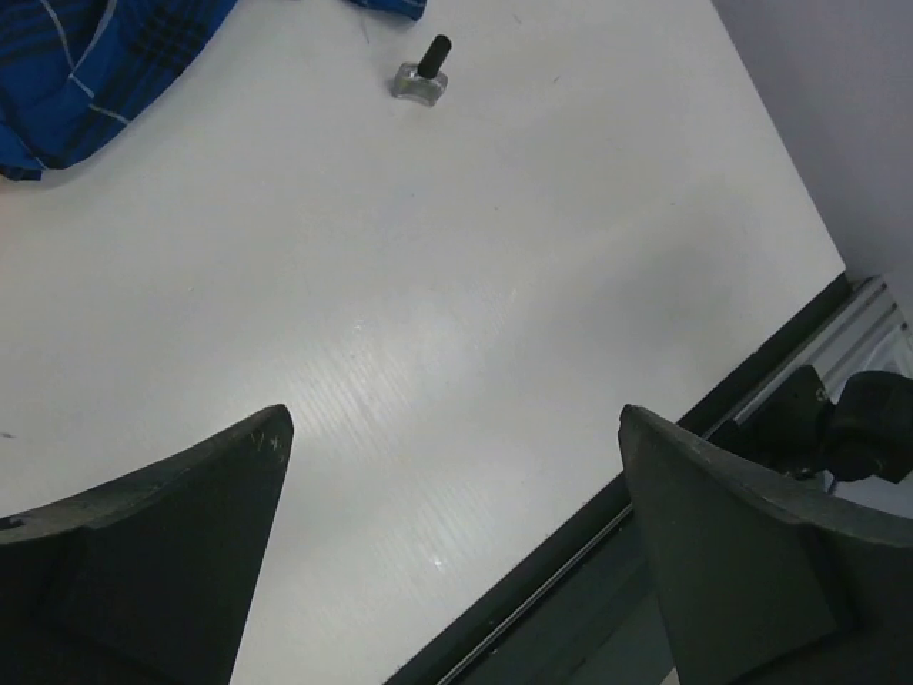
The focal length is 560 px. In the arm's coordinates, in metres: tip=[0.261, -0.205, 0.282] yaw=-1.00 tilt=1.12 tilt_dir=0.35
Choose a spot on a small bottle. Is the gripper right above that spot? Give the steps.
Small bottle: at (420, 82)
Going straight down, the gripper lands at: (297, 439)
Gap right in the image ≈ 0.075 m
Gap up in the image ≈ 0.283 m
Image right, in the arm's axes = (cos(yaw), sin(yaw)) = (cos(-1.00), sin(-1.00)) = (0.540, -0.841)
Image up, in the arm's axes = (-sin(yaw), cos(yaw)) = (0.841, 0.540)
Move = gap right · image right + gap up · image up = 0.075 · (0.540, -0.841) + 0.283 · (0.841, 0.540) = (0.279, 0.090) m
Goal = tip + move = (0.261, -0.205) + (0.279, 0.090) = (0.540, -0.115) m
Distance to move = √(0.279² + 0.090²) = 0.293 m
Lined up (within 0.02 m)? 0.293 ≥ 0.02, so no
